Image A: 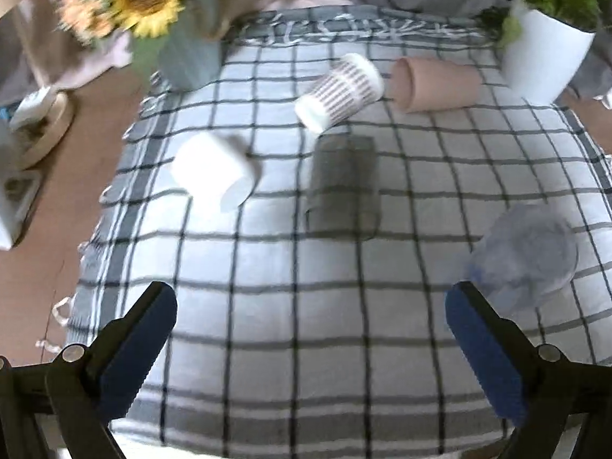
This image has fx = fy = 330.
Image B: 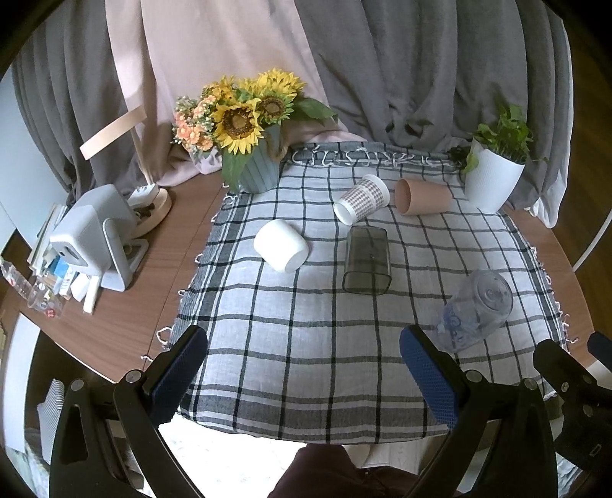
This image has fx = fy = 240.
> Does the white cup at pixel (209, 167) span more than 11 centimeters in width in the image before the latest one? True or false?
false
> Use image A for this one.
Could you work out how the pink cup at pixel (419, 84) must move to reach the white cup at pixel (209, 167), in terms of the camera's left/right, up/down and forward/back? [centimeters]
left 22.7 centimeters; down 10.3 centimeters; back 5.8 centimeters
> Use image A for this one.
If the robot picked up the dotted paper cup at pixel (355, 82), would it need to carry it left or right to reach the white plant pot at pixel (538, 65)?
right
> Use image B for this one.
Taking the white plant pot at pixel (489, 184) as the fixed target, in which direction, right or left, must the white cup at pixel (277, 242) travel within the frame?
right
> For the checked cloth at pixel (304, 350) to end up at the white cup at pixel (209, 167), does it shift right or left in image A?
left
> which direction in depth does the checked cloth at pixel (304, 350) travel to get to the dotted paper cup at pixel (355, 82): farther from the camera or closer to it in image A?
farther
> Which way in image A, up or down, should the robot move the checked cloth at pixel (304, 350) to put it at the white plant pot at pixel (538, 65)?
up
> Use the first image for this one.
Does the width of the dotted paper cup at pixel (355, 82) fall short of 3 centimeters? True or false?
false
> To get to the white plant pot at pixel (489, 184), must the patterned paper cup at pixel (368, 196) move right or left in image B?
right
